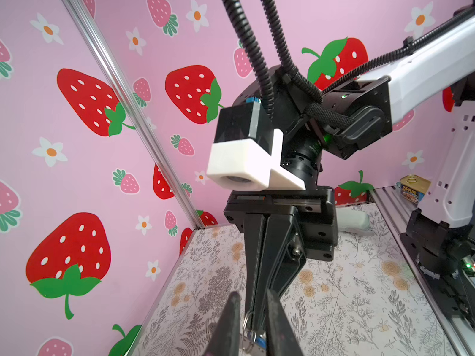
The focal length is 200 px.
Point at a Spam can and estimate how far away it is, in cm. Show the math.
Pixel: (413, 186)
Opposite edges: (406, 198), (418, 176)
Size in pixels = sqrt((418 - 406)^2 + (198 - 176)^2) = 25 px
Actual size: about 7.3 cm
Depth = focal length * actual size / size in pixels = 200 * 7.3 / 25 = 58.4 cm
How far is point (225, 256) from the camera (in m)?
0.698
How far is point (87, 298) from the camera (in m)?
0.491
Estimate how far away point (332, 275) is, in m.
0.516
